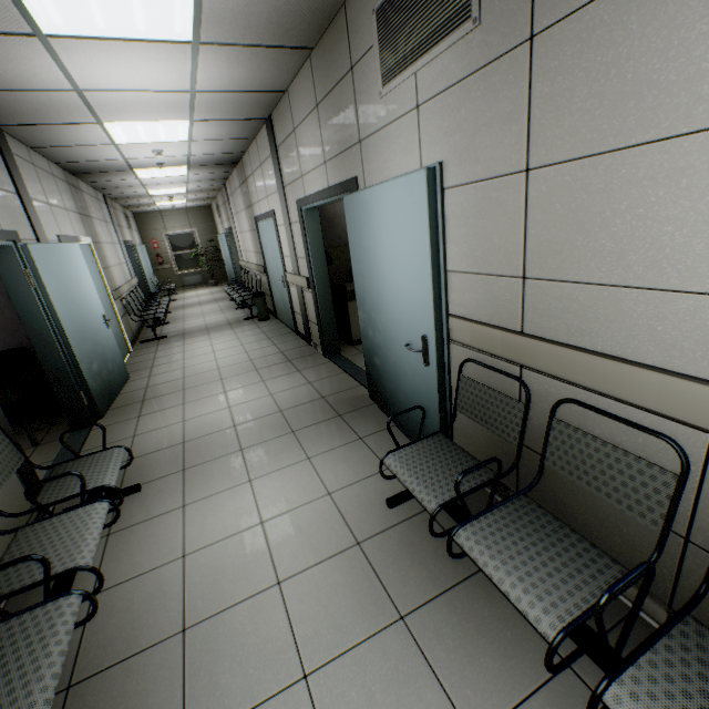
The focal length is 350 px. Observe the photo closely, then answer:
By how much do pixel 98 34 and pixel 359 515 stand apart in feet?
12.5

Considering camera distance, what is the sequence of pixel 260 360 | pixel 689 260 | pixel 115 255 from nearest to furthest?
pixel 689 260, pixel 260 360, pixel 115 255

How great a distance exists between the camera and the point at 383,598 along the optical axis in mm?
1839

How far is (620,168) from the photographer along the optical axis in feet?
4.21

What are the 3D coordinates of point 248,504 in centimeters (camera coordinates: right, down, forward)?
(-78, 111, 261)

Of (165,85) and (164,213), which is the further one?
(164,213)

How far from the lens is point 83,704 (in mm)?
1577

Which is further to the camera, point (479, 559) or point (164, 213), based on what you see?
point (164, 213)

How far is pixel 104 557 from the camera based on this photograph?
2328 mm

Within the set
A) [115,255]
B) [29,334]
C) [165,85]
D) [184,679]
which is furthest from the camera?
[115,255]

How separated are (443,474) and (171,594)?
5.55 feet

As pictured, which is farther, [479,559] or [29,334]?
[29,334]

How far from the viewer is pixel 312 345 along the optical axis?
5789mm

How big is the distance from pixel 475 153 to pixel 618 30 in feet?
2.33

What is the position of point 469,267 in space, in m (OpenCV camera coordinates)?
(0.68, -0.52, 2.11)

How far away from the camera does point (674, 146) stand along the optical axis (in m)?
1.13

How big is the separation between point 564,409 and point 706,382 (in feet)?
2.05

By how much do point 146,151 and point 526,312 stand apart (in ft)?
20.9

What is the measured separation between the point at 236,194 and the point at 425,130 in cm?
789

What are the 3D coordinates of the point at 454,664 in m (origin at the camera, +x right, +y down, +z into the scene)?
(0.43, 1.34, 1.54)

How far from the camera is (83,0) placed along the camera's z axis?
7.04 feet

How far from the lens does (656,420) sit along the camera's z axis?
4.57 ft

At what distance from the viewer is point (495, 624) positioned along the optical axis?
166 cm
